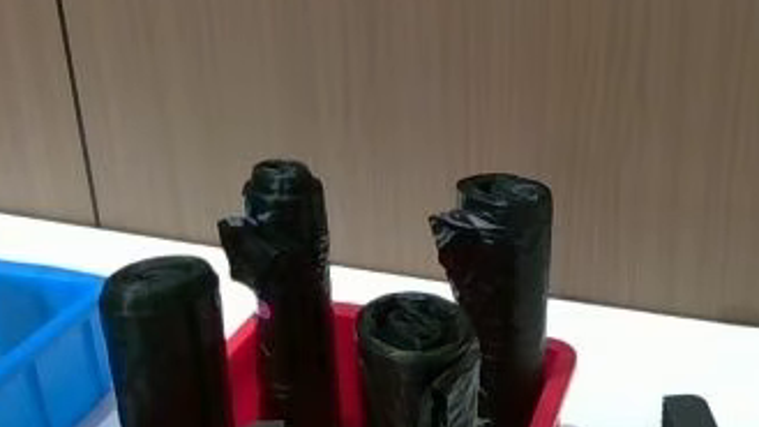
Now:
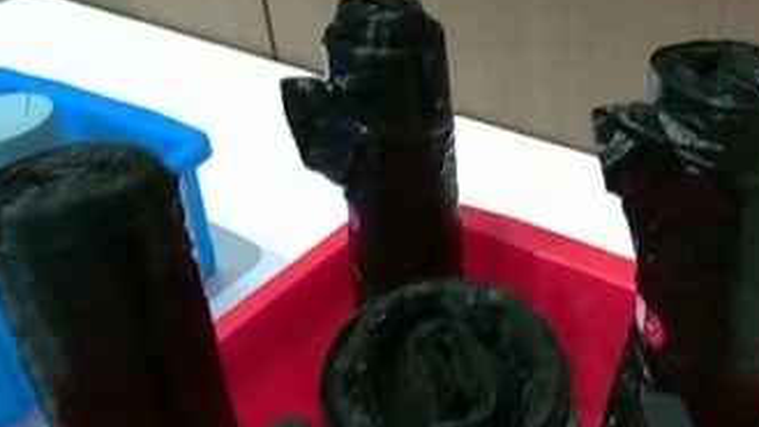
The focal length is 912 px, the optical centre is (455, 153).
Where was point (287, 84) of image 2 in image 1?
[222, 223]
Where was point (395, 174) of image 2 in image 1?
[296, 275]
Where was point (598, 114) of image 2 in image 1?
[432, 218]
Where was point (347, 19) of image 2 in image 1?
[259, 179]
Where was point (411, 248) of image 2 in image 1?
[305, 327]
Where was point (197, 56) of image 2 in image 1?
[23, 230]
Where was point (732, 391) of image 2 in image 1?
[520, 371]
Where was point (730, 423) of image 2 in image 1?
[521, 392]
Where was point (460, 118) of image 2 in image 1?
hidden
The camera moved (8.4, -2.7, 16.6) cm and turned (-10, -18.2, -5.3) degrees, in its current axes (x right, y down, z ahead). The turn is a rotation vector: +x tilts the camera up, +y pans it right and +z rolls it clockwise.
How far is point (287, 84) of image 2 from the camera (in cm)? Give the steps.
In image 1: (222, 223)
Lens distortion: small
Corrected for the turn = (222, 223) rotated by (10, 18.2, 5.3) degrees = (519, 55)
Disparity in x = 519 - 287 = 232 px
Pixels from centre = 519 - 455 = 64 px
Depth = (focal length · move right - pixels from centre · move ahead) / disparity = (912 · 8.4 - 64 · 16.6) / 232 = (7660.8 - 1062.4) / 232 = 6598.4 / 232 = 28.4 cm
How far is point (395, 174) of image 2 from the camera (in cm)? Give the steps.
In image 1: (296, 275)
Lens distortion: small
Corrected for the turn = (296, 275) rotated by (10, 18.2, 5.3) degrees = (586, 112)
Disparity in x = 586 - 395 = 191 px
Pixels from centre = 586 - 455 = 131 px
Depth = (focal length · move right - pixels from centre · move ahead) / disparity = (912 · 8.4 - 131 · 16.6) / 191 = (7660.8 - 2174.6) / 191 = 5486.2 / 191 = 28.7 cm
